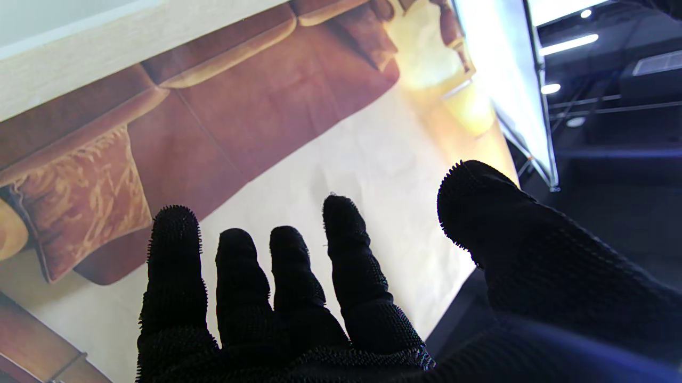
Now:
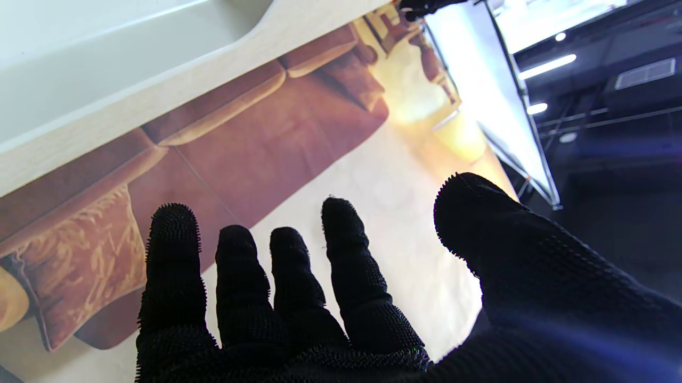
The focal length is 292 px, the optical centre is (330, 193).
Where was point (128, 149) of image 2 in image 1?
[128, 87]
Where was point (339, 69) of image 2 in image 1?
[353, 23]
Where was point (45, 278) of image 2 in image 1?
[43, 212]
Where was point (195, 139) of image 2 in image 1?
[198, 84]
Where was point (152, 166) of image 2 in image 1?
[153, 108]
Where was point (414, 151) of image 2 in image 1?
[421, 119]
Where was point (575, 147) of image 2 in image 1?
[581, 132]
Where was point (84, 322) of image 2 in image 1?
[83, 258]
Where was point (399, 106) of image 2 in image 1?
[411, 69]
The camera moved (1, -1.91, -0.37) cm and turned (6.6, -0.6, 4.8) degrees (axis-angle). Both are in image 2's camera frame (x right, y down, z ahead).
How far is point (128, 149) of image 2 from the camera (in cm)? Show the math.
Match in image 1: (128, 87)
Lens distortion: small
With the camera's turn undone = (128, 87) rotated by (-6.6, 0.6, -4.8) degrees = (132, 141)
Parallax in y = 141 - 149 = -8 px, too small to triangulate
Estimated depth: about 63.8 cm
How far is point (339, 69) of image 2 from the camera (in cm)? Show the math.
Match in image 1: (353, 23)
Lens distortion: small
With the camera's turn undone = (353, 23) rotated by (-6.6, 0.6, -4.8) degrees = (343, 64)
Parallax in y = 64 - 69 = -5 px, too small to triangulate
Estimated depth: about 92.6 cm
